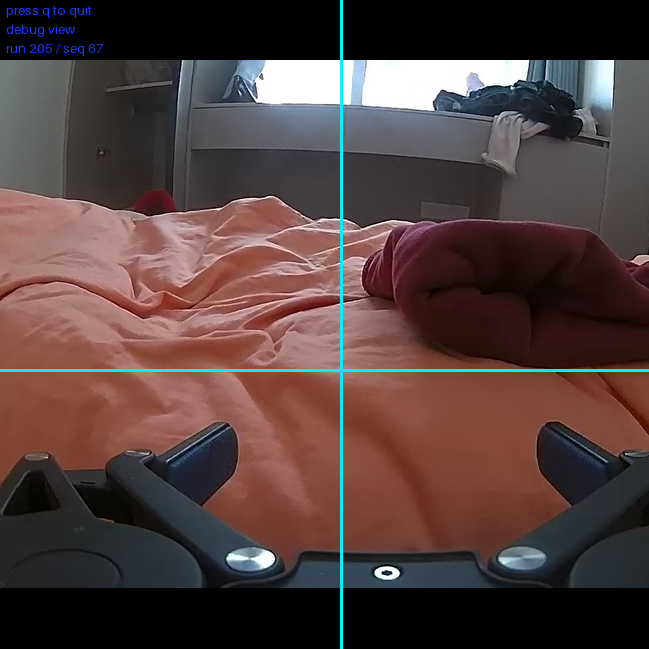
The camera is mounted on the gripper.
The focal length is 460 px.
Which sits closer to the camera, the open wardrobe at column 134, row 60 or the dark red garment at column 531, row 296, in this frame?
The dark red garment
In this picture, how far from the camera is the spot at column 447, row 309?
234 mm
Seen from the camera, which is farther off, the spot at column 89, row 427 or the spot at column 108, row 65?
The spot at column 108, row 65
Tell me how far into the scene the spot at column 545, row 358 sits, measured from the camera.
241 mm
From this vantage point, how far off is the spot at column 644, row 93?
1477 mm
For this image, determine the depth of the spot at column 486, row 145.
1703 mm
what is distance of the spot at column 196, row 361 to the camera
244 mm
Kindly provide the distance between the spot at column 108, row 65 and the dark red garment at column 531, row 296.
2404 mm
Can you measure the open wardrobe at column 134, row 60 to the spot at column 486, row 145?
1800 mm
